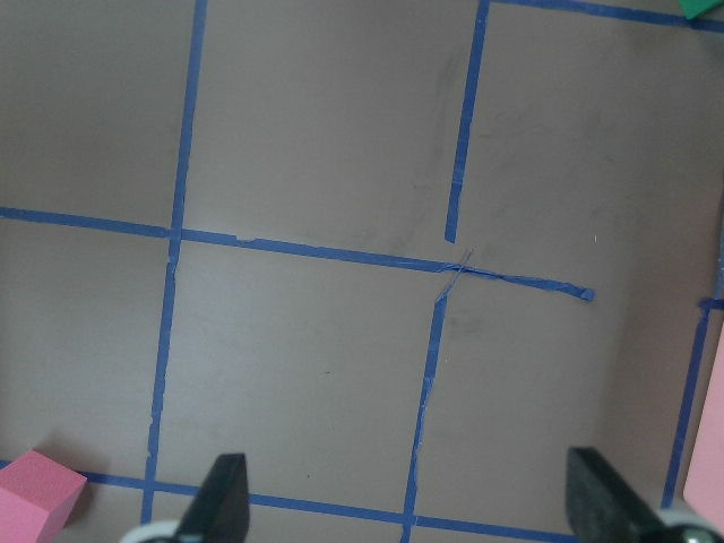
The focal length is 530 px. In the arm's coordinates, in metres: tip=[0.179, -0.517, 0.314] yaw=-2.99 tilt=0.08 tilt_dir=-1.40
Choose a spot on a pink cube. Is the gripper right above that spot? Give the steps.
Pink cube: pixel (39, 489)
Where the gripper would land: (381, 329)
Error right in the picture ≈ -0.298 m
Error up in the picture ≈ -0.128 m
Picture right, in the arm's axes = (cos(yaw), sin(yaw)) = (cos(-2.99), sin(-2.99)) = (-0.989, -0.151)
Picture up, in the arm's axes = (-sin(yaw), cos(yaw)) = (0.151, -0.989)
Move = error right · picture right + error up · picture up = -0.298 · (-0.989, -0.151) + (-0.128) · (0.151, -0.989) = (0.275, 0.172) m
Goal = tip + move = (0.179, -0.517) + (0.275, 0.172) = (0.454, -0.345) m
Length of the move = √(0.275² + 0.172²) = 0.324 m
Lined up (within 0.02 m)? 0.324 ≥ 0.02, so no
